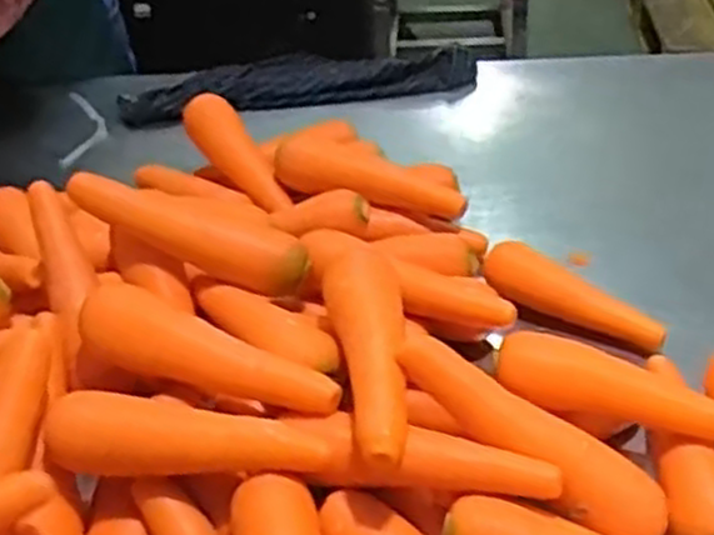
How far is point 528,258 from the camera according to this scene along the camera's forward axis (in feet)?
2.617

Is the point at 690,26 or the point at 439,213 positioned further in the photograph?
the point at 690,26

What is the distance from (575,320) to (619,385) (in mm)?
153

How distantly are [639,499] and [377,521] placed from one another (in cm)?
16.8

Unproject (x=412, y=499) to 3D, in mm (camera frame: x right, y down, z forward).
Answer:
(36, 153, 617)

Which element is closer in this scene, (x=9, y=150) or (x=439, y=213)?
(x=439, y=213)

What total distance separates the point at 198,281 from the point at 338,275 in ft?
0.442

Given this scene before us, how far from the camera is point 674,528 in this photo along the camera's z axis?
0.591 meters

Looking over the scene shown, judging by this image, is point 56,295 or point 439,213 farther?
point 439,213

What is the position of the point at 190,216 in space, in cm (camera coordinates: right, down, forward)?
(-12.9, -3.9, 73.3)

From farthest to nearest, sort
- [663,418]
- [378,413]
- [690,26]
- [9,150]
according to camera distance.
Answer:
[690,26], [9,150], [663,418], [378,413]

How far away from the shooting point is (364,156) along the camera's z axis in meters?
0.917

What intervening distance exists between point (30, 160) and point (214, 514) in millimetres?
676

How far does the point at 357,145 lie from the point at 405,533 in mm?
462

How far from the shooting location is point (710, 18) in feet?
8.296

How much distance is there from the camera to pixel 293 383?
60.5cm

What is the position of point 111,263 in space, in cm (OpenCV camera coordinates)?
(-20.7, -0.4, 79.8)

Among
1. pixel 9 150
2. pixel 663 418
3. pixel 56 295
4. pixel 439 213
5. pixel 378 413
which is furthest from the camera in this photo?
pixel 9 150

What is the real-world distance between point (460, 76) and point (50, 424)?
691mm

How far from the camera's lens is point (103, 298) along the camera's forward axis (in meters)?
0.662

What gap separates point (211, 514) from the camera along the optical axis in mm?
606

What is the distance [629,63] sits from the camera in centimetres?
114.7

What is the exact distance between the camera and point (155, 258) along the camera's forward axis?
75.0 centimetres
